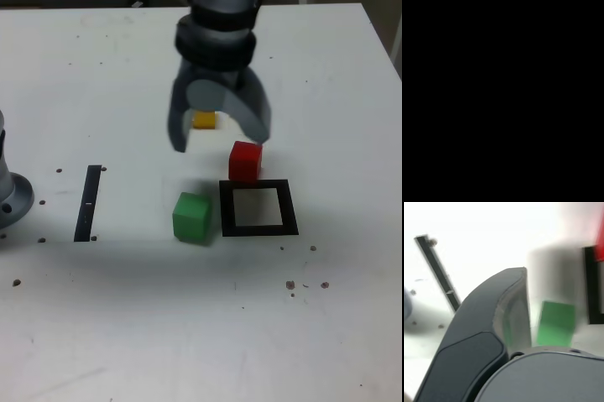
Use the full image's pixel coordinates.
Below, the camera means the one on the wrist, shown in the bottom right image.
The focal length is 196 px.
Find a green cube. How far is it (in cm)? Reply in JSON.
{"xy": [556, 323], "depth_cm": 21.3}
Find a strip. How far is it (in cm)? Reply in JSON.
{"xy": [438, 272], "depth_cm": 25.4}
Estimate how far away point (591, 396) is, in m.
0.049
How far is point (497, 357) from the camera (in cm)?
6.5
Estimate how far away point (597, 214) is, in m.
0.177
